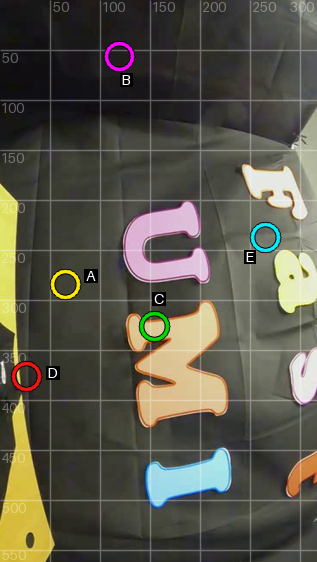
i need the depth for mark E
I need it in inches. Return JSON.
{"value_in": 36.1}
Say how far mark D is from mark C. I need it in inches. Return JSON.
{"value_in": 17.8}
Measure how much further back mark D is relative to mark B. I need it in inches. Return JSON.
{"value_in": 4.8}
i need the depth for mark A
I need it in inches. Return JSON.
{"value_in": 30.5}
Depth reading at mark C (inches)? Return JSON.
{"value_in": 29.9}
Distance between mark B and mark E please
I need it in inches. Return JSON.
{"value_in": 31.5}
